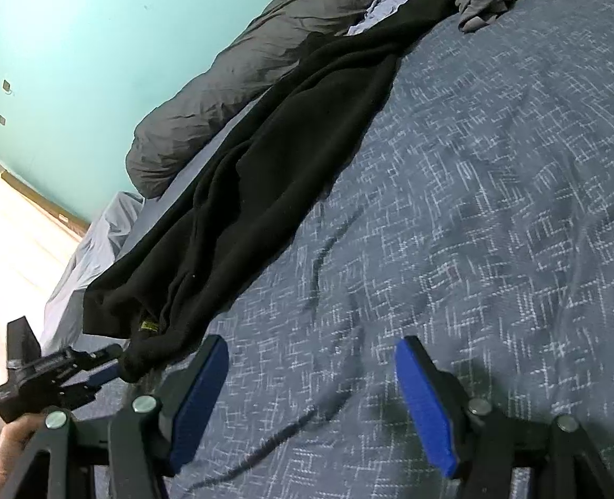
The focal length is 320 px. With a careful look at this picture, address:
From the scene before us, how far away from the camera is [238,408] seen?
22.0cm

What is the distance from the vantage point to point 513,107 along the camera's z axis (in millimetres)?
183

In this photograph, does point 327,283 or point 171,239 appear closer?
point 327,283

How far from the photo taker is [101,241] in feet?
4.049

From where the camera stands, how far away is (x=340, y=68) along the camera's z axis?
351mm

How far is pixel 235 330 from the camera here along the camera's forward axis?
0.277 metres

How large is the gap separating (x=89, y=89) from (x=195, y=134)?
0.798 metres

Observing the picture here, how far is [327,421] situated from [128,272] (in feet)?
1.216

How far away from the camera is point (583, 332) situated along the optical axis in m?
0.093

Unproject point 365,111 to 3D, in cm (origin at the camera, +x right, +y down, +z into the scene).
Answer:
(6.0, -14.5, 31.3)

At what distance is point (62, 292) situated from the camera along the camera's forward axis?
3.949ft

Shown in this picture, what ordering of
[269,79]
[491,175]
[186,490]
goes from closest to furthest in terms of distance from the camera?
[491,175], [186,490], [269,79]

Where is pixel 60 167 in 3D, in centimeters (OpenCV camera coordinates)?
(-146.9, -50.1, 146.9)

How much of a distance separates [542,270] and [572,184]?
0.177 ft

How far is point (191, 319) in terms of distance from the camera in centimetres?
31.7

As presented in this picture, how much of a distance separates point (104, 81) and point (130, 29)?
0.953ft

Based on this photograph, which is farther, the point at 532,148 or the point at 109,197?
the point at 109,197

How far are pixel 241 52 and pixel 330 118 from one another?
2.260ft

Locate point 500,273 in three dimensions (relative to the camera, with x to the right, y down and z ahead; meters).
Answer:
(0.097, 0.011, 0.141)

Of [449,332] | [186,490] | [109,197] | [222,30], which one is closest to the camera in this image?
[449,332]

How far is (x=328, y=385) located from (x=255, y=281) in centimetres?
14.2

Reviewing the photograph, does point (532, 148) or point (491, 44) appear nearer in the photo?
point (532, 148)

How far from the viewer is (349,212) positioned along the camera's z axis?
9.95 inches
